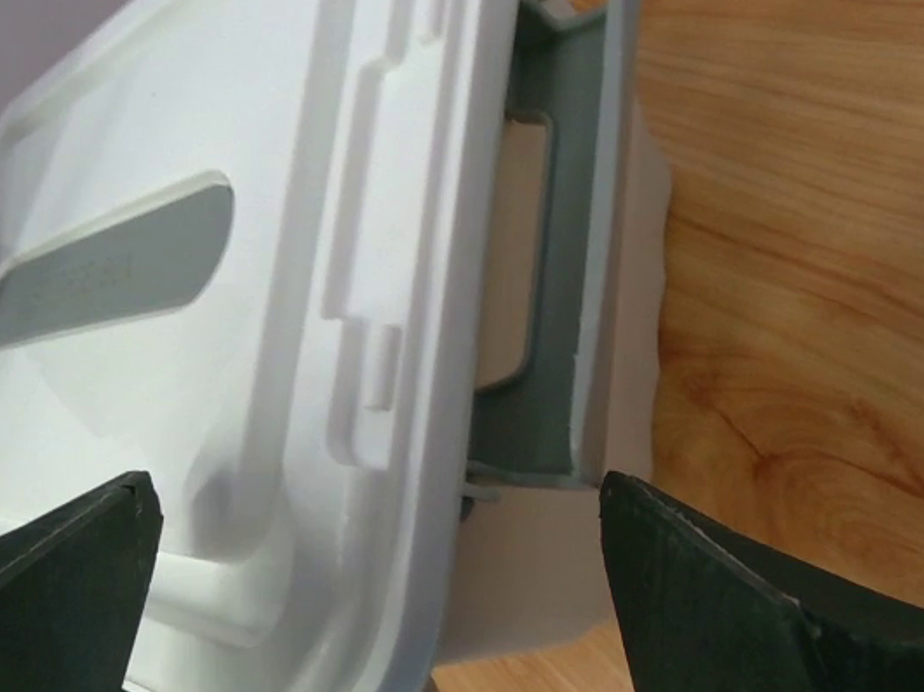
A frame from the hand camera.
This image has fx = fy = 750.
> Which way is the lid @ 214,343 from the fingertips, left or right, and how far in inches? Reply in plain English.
1.2 inches left, roughly.
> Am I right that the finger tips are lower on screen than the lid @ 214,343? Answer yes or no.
Yes.
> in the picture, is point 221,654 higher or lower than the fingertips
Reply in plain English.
Point 221,654 is lower in the picture.
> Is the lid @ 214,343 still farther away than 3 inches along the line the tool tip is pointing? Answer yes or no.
No.
